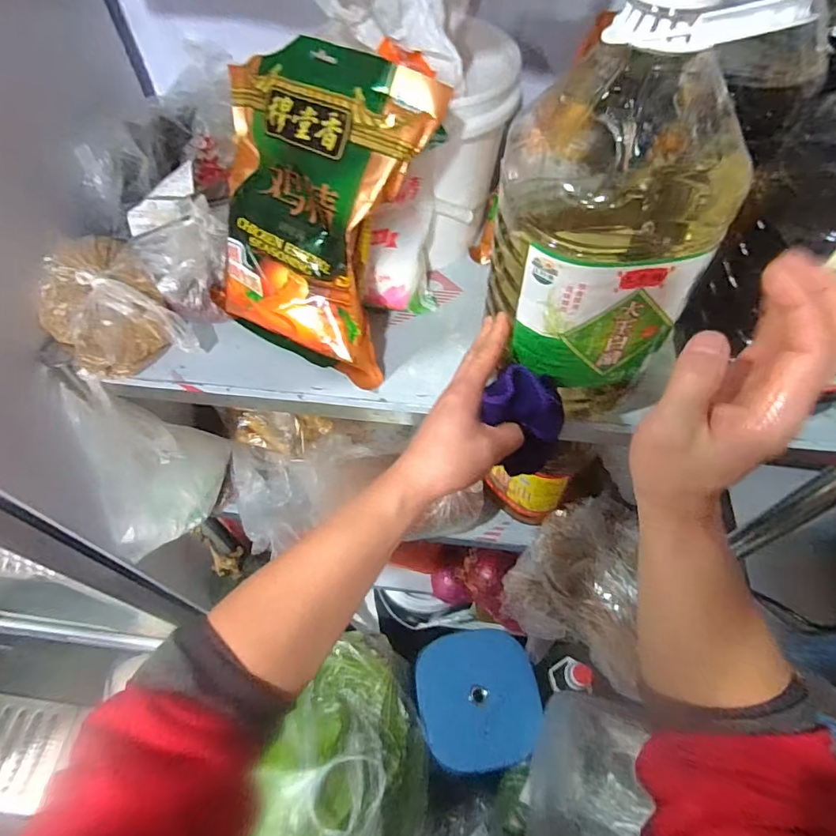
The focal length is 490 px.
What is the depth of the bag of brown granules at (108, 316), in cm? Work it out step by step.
Edges: (56, 247), (148, 367)
Actual size: about 15.8 cm
Size in the image = sqrt((148 - 56)^2 + (367 - 247)^2) = 151 px
Depth = focal length * actual size / size in the image = 490 * 15.8 / 151 = 51.3 cm
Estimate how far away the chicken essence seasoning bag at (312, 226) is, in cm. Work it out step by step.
Edges: (401, 50), (324, 367)
Actual size: about 30.0 cm
Size in the image = sqrt((401 - 324)^2 + (367 - 50)^2) = 326 px
Depth = focal length * actual size / size in the image = 490 * 30.0 / 326 = 45.1 cm
